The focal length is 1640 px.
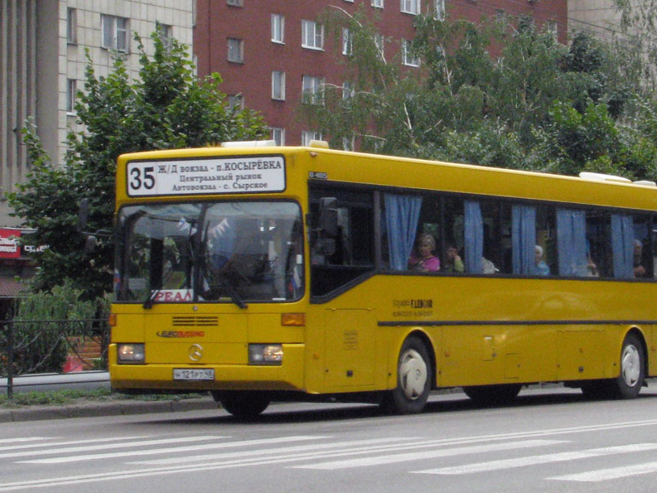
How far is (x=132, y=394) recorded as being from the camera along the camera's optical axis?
67.6ft

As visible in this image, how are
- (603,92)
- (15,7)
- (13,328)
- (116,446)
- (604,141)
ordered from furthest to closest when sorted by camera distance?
(603,92)
(15,7)
(604,141)
(13,328)
(116,446)

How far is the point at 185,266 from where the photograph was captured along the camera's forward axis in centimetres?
1779

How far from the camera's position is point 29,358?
21031mm

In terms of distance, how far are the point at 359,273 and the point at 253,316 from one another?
1.42 m

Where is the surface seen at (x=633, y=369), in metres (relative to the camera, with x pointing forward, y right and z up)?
(23.64, 4.42, -1.79)

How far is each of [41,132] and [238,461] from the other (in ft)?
128

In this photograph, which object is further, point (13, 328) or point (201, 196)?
point (13, 328)

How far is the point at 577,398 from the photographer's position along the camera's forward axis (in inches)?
945

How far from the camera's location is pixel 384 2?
221ft

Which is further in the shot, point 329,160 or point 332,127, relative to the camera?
point 332,127

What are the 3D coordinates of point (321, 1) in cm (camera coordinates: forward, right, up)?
(6431, -30, 964)

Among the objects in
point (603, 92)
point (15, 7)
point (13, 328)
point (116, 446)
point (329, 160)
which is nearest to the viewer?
point (116, 446)

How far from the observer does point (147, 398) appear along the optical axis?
21.8 metres

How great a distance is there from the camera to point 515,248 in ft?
68.9

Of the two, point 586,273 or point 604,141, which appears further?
point 604,141

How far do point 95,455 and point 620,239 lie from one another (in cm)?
1167

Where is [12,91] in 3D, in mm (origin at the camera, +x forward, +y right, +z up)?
(49703, -9532, 4673)

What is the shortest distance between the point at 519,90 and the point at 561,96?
5.37 ft

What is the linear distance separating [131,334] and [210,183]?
1.90 m

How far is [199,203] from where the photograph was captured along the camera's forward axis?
17.7m

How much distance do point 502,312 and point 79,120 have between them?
335 inches

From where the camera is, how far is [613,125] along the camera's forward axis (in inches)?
1619
